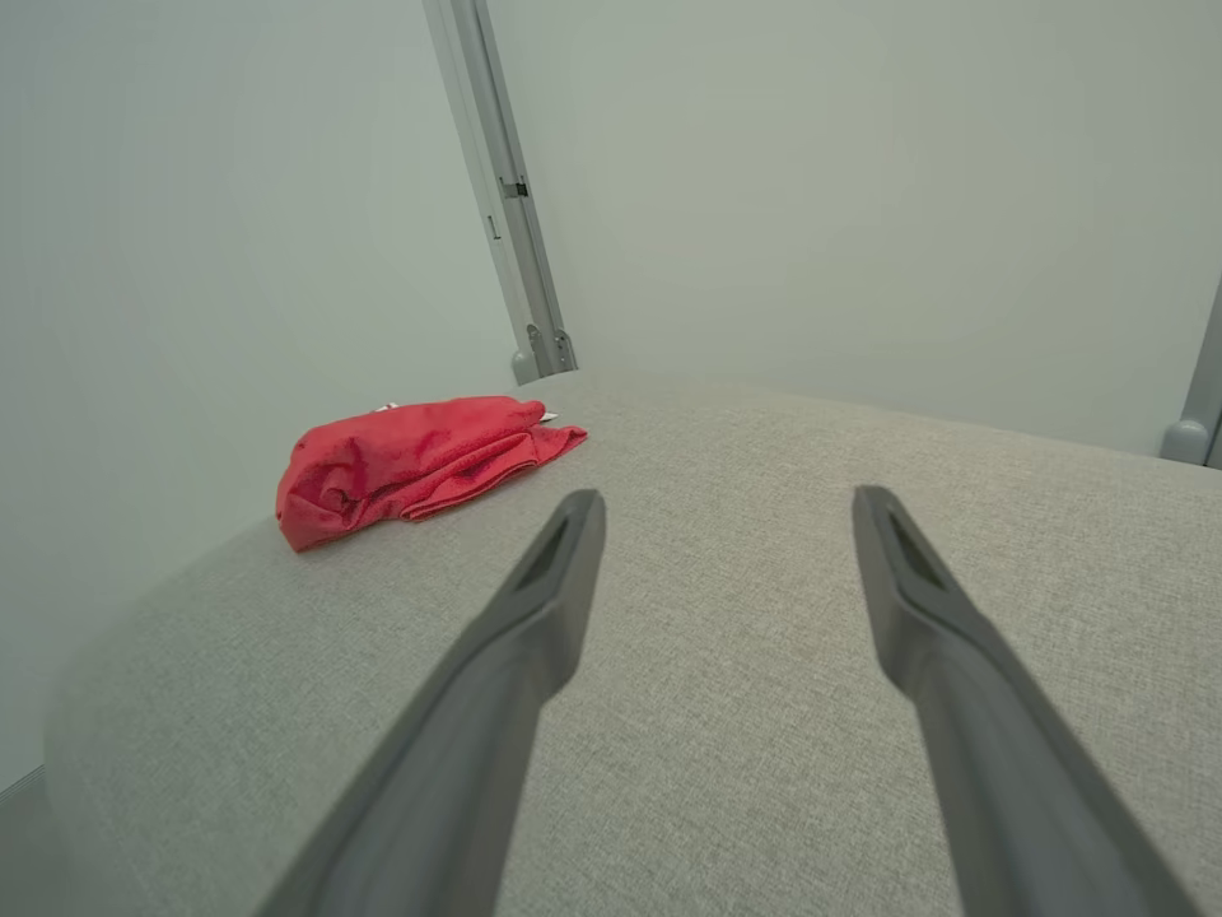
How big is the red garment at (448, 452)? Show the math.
True span ≈ 18.0 cm
Endpoints: (278, 497), (544, 427)
Span in the image = √((544 - 278)² + (497 - 427)²) = 275 px
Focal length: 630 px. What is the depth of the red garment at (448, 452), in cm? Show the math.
Depth = focal length × true span / span in the image = 630 × 18.0 / 275 = 41.2 cm
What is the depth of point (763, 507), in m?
0.38
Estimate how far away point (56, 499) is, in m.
0.61
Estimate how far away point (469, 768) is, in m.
0.06
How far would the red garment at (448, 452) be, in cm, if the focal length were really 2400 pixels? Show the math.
Depth = focal length × true span / span in the image = 2400 × 18.0 / 275 = 157.1 cm
